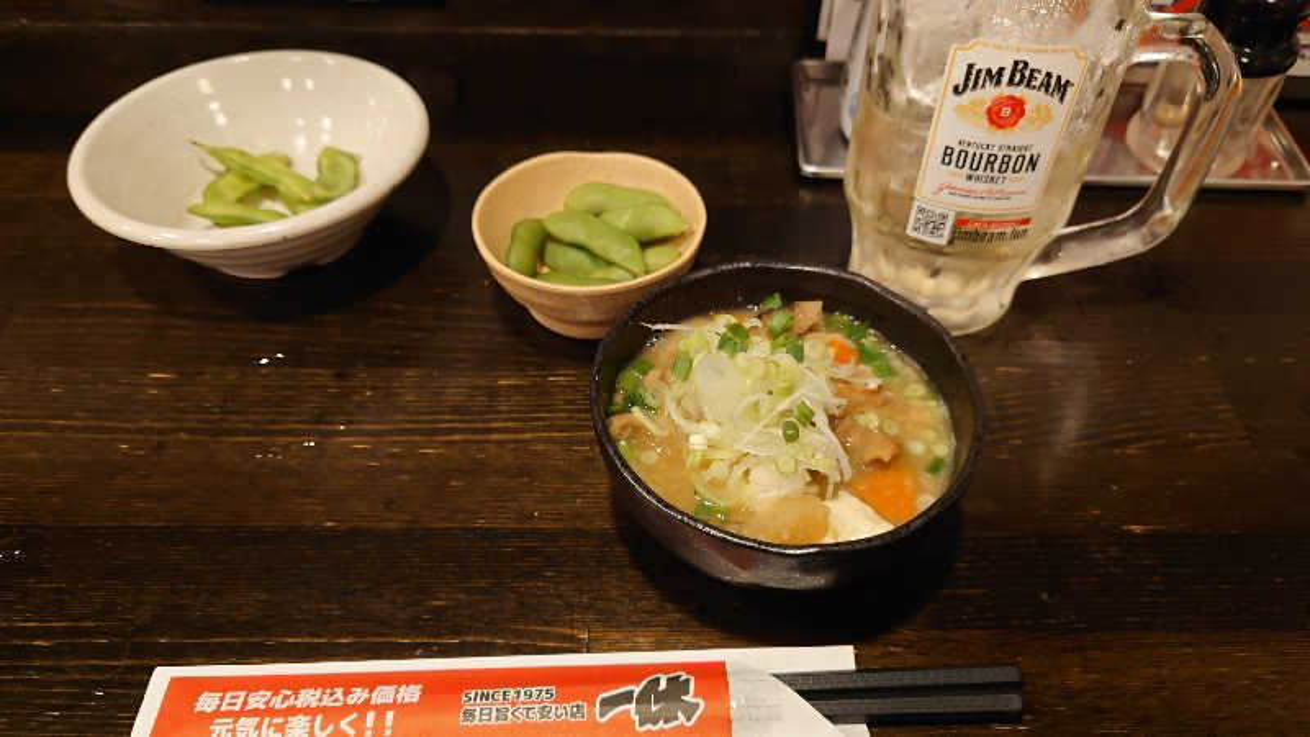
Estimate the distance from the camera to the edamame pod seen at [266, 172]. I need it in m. Approximately 0.48 m
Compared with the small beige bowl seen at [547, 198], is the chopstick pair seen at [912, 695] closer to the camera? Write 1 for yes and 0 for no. 1
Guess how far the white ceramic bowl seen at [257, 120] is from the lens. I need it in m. Approximately 0.51 m
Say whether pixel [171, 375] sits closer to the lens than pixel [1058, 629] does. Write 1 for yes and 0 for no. 0
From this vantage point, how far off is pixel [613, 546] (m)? Approximately 0.38 m
